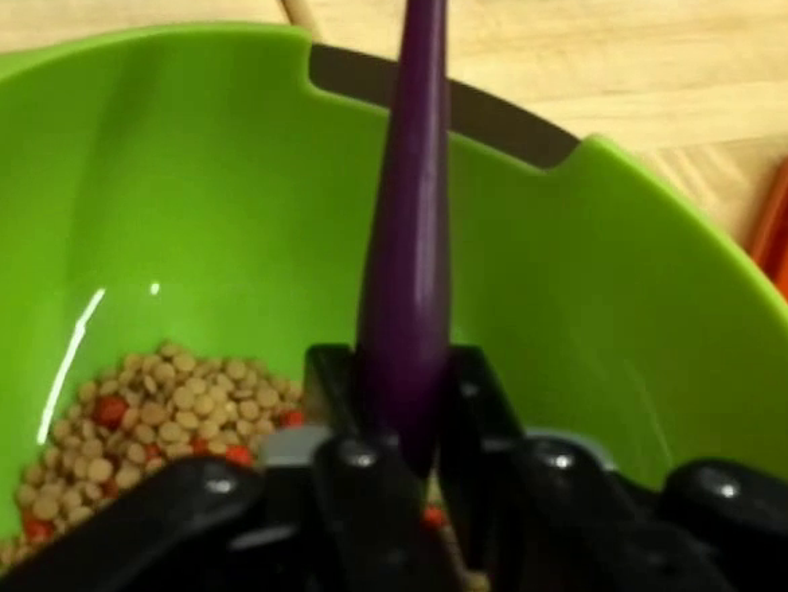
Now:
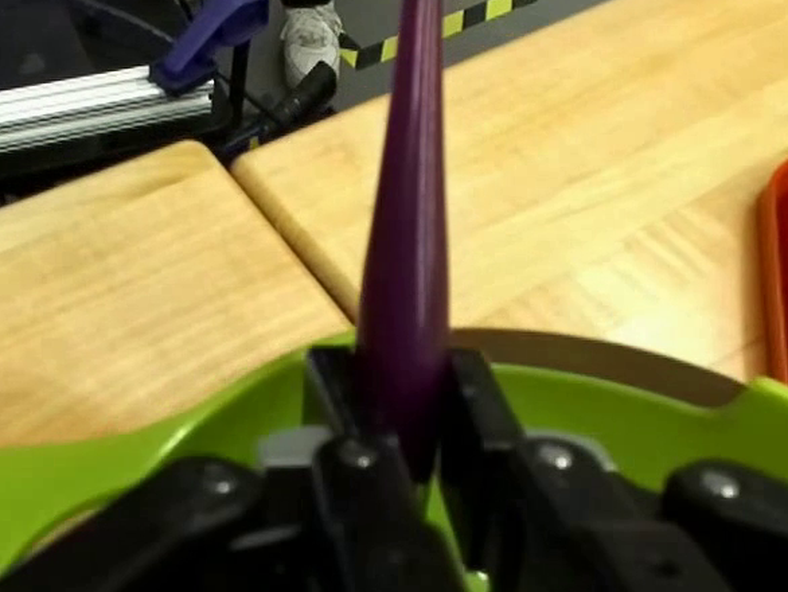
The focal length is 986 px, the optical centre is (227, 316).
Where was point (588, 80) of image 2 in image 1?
[658, 17]
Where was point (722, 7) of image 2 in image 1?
out of view
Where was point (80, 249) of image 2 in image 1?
[116, 10]
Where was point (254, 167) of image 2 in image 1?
out of view
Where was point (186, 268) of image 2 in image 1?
hidden
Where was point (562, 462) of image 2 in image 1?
on the gripper
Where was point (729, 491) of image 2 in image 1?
on the gripper
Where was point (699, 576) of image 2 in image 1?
on the gripper
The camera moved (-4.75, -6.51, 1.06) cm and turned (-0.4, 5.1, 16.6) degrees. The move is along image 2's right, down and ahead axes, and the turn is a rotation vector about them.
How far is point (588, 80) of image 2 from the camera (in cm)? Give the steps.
Same point in image 1: (658, 17)
Lens distortion: small
Corrected for the turn = (658, 17) rotated by (0.4, -5.1, -16.6) degrees = (459, -77)
Disparity in y = -77 - 80 = -157 px
Pixels from centre = -77 - 316 = -393 px
Depth = (focal length × move down - pixels from centre × move ahead) / disparity = (986 × (-6.51) - (-393) × 1.06) / (-157) = (-6418.86 - (-416.58)) / (-157) = -6002.28 / (-157) = 38.2 cm
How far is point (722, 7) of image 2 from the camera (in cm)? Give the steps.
Same point in image 1: out of view, so can't triangulate
Depth ≈ 41.9 cm
